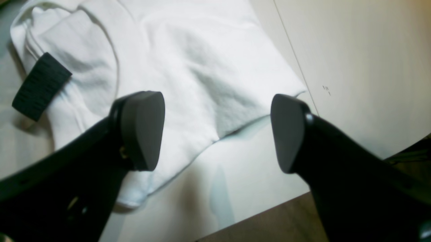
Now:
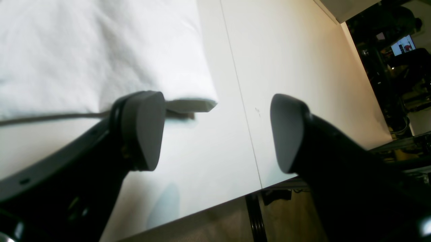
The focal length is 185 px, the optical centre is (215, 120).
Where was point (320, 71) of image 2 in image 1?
[400, 16]
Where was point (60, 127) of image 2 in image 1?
hidden
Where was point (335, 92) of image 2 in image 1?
[424, 40]
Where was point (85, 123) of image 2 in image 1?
hidden
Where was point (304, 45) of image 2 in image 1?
out of view
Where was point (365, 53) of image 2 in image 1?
out of view
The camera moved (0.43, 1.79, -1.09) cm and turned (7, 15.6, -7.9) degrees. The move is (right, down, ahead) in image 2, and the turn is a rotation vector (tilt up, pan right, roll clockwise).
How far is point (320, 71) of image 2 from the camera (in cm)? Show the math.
In image 1: (400, 16)
Lens distortion: small
Corrected for the turn = (400, 16) rotated by (-7, -15.6, 7.9) degrees = (322, 77)
Parallax in y = 77 - 71 = 6 px, too small to triangulate
Estimated depth ≈ 48.2 cm
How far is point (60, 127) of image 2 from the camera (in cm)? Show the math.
In image 1: hidden, so can't triangulate
Estimated depth ≈ 14.3 cm
